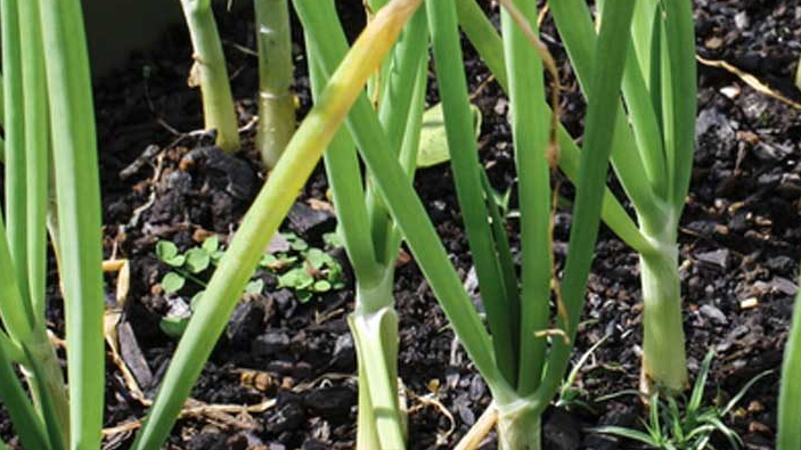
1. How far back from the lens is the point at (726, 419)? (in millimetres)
Close to 755 millimetres.
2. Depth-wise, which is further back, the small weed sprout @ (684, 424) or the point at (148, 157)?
Probably the point at (148, 157).
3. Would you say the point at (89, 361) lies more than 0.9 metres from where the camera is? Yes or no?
No.
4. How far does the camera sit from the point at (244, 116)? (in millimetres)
903 millimetres.
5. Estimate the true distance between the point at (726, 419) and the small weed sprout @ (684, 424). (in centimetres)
I get 1.6 centimetres.
